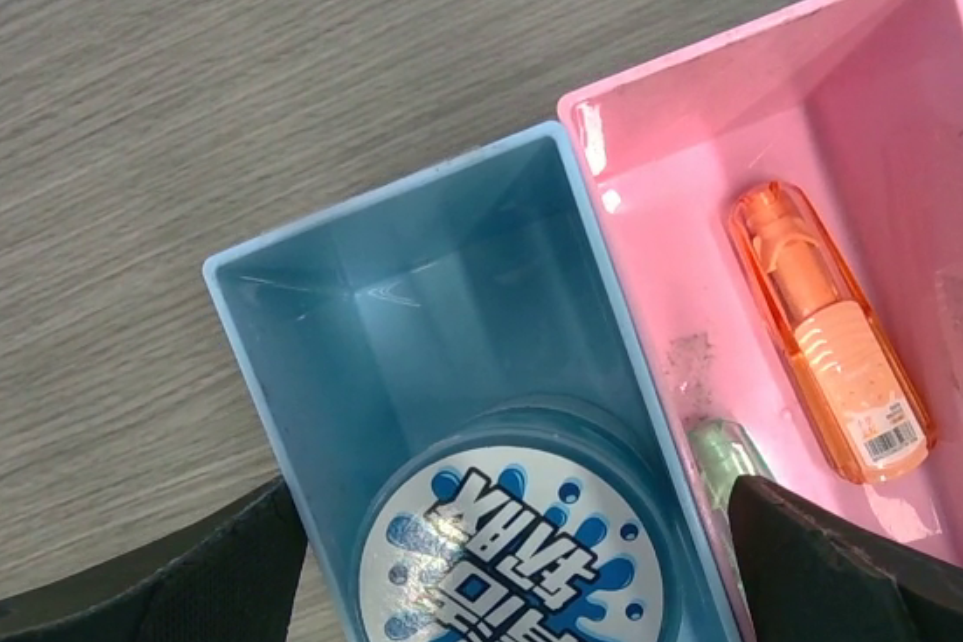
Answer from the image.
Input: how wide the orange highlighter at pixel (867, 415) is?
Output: 2.5 cm.
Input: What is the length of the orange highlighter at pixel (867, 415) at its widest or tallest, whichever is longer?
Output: 8.4 cm.
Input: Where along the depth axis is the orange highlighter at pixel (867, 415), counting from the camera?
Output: 17.7 cm.
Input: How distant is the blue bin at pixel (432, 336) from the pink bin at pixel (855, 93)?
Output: 12.3 cm.
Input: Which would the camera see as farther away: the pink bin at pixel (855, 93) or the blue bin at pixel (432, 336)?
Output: The blue bin.
